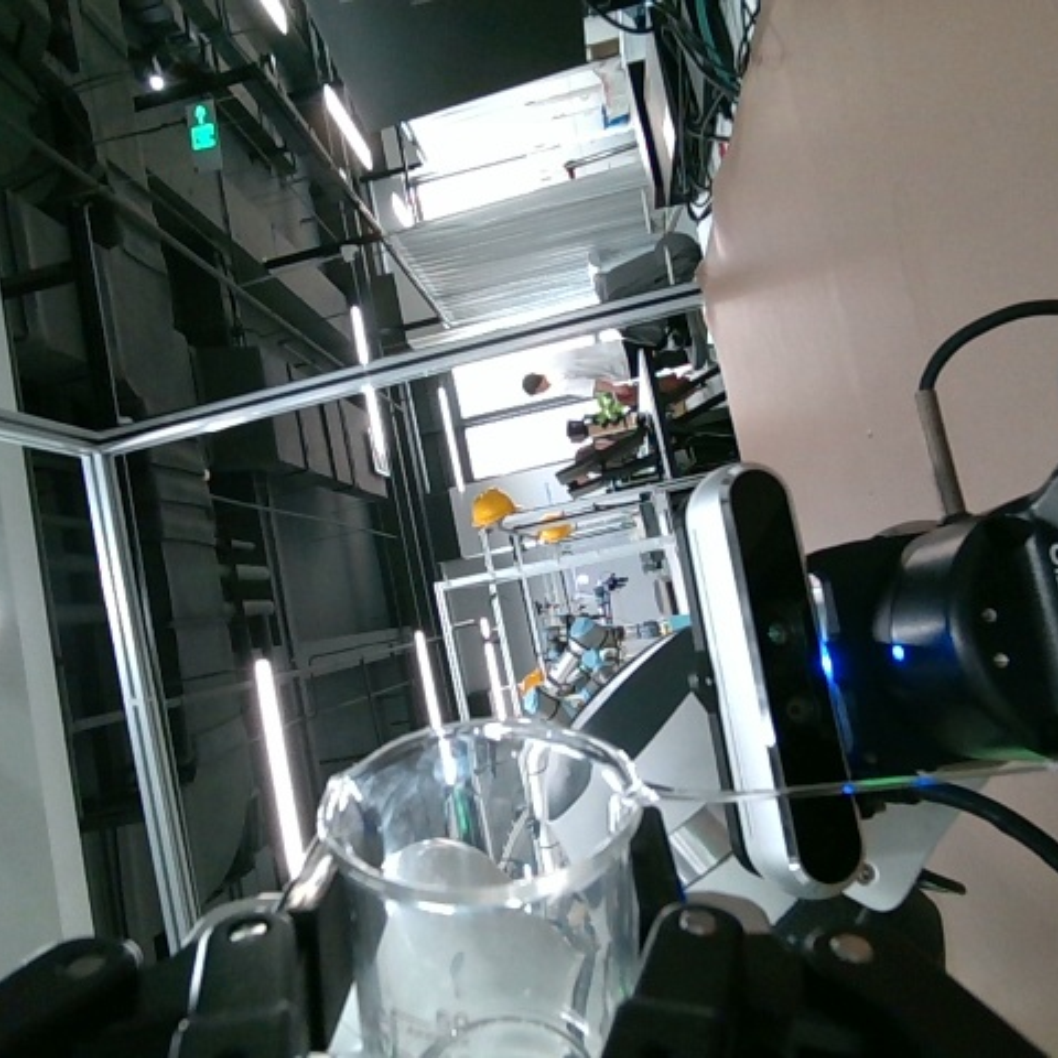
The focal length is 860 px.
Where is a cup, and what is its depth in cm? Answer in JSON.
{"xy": [477, 838], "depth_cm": 15.9}
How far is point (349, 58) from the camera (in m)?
1.01
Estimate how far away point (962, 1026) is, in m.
0.09
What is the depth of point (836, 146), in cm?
63.4
